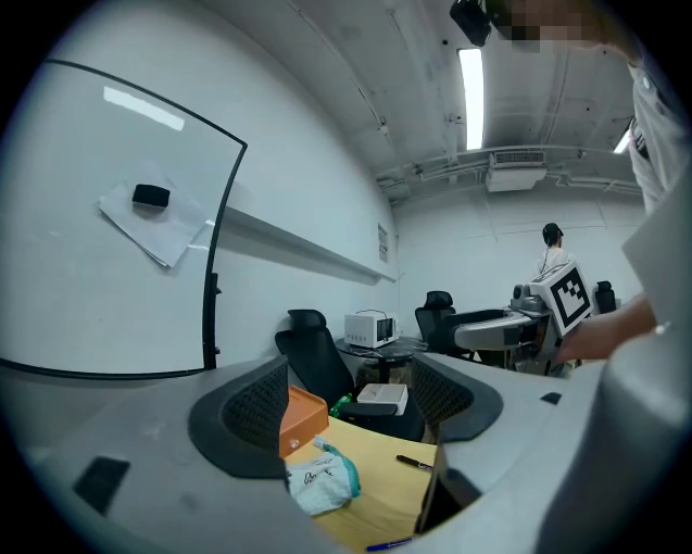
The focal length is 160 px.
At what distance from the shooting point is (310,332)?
3.401ft

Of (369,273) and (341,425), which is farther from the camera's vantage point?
(369,273)

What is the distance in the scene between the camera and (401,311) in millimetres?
2713

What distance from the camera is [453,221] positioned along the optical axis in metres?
2.47

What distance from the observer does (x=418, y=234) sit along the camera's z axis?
2.78m

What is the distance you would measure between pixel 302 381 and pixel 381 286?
1881 mm

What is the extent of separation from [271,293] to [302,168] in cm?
88.0

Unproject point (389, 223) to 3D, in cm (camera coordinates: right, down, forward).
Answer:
(76.0, -94.6, 274.2)

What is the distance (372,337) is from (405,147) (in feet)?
8.19

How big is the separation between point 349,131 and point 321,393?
8.237ft

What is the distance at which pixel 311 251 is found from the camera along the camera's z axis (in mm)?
1246

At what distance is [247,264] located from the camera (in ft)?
2.70

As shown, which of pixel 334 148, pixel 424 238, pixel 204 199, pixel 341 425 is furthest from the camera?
pixel 424 238

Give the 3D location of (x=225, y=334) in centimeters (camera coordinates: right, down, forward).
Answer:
(-59.7, 28.2, 68.4)

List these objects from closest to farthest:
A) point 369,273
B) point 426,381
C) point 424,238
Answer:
point 426,381 < point 369,273 < point 424,238

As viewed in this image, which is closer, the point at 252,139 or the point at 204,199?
the point at 204,199

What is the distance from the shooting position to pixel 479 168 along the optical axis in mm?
1860

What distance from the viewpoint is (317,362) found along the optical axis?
3.061 ft

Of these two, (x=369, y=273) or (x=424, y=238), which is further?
(x=424, y=238)

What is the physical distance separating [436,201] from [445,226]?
0.55 metres

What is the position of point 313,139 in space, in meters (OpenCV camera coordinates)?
(-0.277, -1.151, 1.124)

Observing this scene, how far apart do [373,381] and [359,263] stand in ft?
4.24

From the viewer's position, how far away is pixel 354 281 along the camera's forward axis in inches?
72.46
